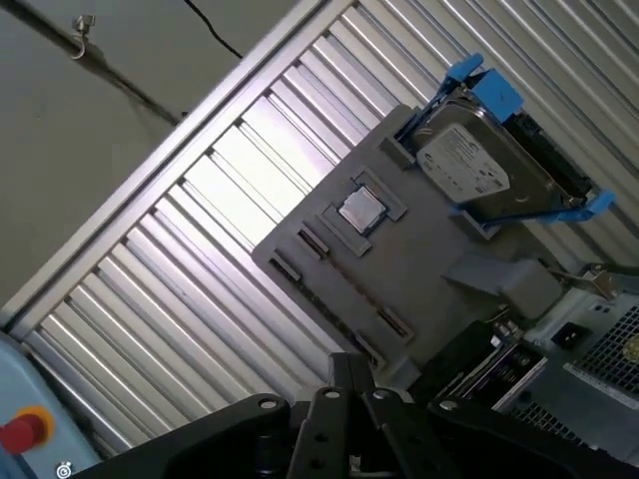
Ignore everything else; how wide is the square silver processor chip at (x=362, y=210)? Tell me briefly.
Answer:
The physical width of the square silver processor chip at (x=362, y=210) comes out to 1.3 inches.
